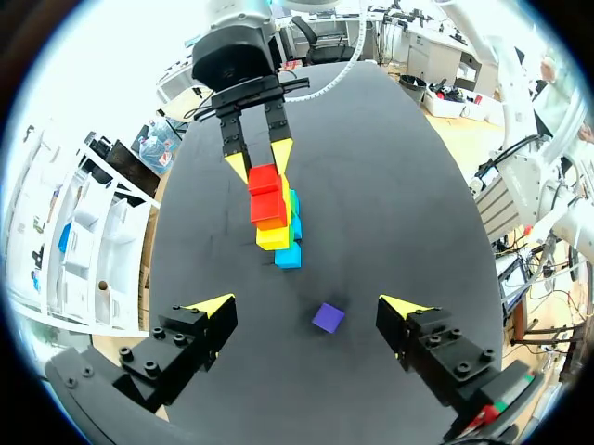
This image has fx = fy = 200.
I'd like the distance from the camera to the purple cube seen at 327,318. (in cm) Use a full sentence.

The purple cube seen at 327,318 appears at a camera distance of 21.9 cm.

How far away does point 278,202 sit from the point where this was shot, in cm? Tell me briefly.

The distance between the lens and point 278,202 is 19.1 cm.

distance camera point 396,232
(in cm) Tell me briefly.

Measured from the camera, point 396,232 is 27.4 cm away.

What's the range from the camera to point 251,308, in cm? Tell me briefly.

By my estimate, point 251,308 is 26.8 cm from the camera.

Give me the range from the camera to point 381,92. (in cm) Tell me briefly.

The depth of point 381,92 is 41.4 cm.

